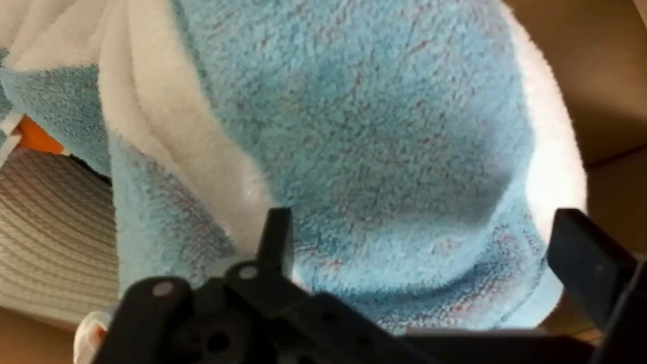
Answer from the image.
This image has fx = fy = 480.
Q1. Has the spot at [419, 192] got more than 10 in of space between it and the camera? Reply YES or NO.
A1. NO

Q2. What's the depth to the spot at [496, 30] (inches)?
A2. 5.9 in

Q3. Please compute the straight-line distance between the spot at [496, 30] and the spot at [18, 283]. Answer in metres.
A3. 0.355 m

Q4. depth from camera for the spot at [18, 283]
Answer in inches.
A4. 13.6 in

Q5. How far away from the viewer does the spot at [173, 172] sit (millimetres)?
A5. 167 mm

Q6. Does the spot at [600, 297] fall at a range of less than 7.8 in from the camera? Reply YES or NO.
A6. YES

